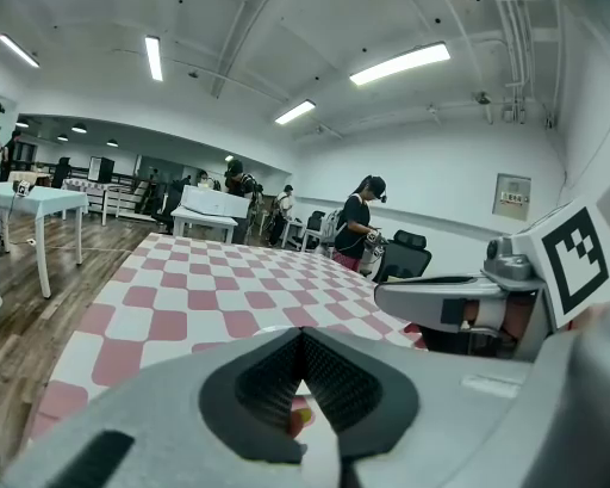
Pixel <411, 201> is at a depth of 259.4 centimetres.
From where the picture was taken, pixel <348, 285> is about 72.4 centimetres away.
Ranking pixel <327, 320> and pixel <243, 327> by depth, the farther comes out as pixel <327, 320>.
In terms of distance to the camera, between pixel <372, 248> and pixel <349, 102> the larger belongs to pixel <349, 102>.
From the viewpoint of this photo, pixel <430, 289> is 11.5 centimetres away.
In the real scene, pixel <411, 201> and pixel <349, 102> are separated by 211.4 centimetres, point to point.
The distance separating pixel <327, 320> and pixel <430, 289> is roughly 34.7 centimetres.
